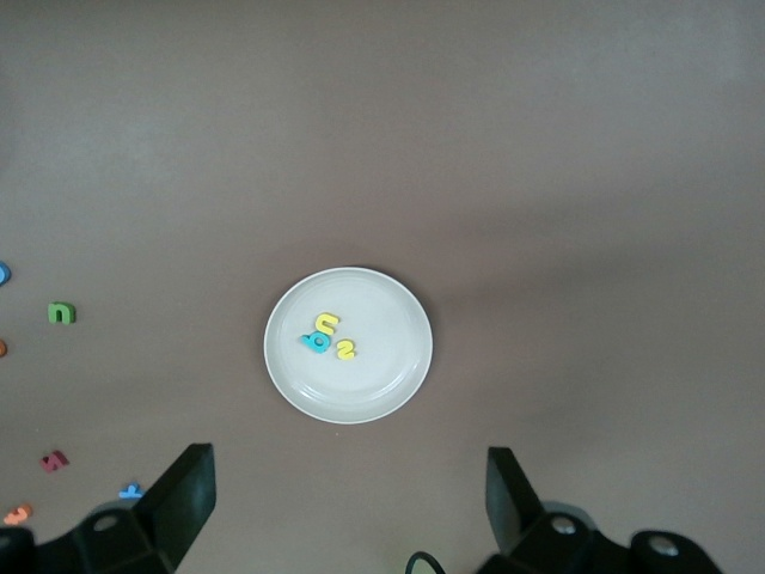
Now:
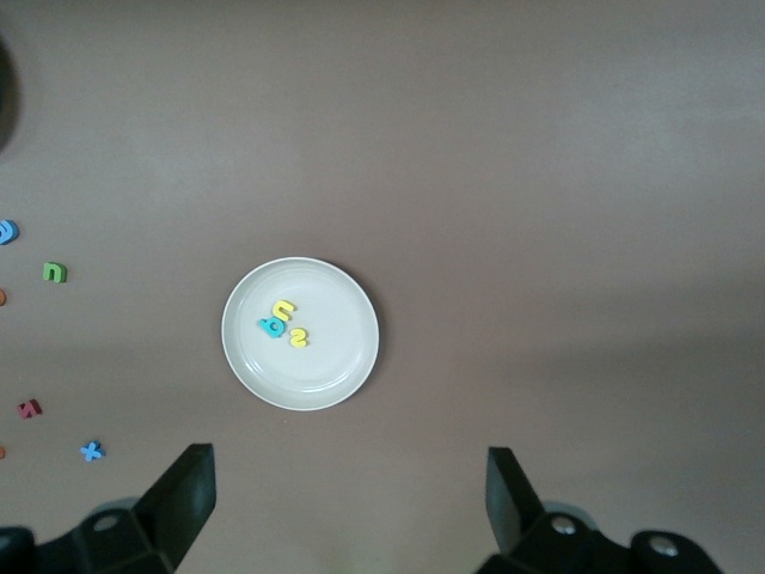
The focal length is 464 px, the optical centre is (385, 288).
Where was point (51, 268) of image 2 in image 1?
[58, 309]
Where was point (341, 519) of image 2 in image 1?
[403, 520]
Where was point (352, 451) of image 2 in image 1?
[409, 454]
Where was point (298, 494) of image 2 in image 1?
[357, 503]
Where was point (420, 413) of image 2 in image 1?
[475, 407]
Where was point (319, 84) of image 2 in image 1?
[343, 74]
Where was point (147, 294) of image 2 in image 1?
[173, 324]
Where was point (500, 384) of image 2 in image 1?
[552, 368]
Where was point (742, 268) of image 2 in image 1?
out of view
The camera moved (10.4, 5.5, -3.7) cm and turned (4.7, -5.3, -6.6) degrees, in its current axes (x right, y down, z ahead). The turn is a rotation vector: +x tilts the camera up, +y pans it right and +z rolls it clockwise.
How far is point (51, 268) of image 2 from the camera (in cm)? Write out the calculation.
Same point in image 1: (58, 309)
Lens distortion: small
Without the rotation = (58, 309) rotated by (-4.7, 5.3, 6.6) degrees = (115, 312)
Parallax in x = 115 - 51 = 64 px
Pixels from centre = 115 - 385 = -270 px
Depth = (focal length * move right - pixels from centre * move ahead) / parallax = (464 * 10.4 - (-270) * (-3.7)) / 64 = (4825.6 - 999) / 64 = 3826.6 / 64 = 59.8 cm
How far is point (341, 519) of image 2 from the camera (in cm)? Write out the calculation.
Same point in image 1: (403, 520)
Lens distortion: small
Without the rotation = (403, 520) rotated by (-4.7, 5.3, 6.6) degrees = (417, 574)
Parallax in x = 417 - 341 = 76 px
Pixels from centre = 417 - 385 = 32 px
Depth = (focal length * move right - pixels from centre * move ahead) / parallax = (464 * 10.4 - 32 * (-3.7)) / 76 = (4825.6 - (-118.4)) / 76 = 4944 / 76 = 65.1 cm
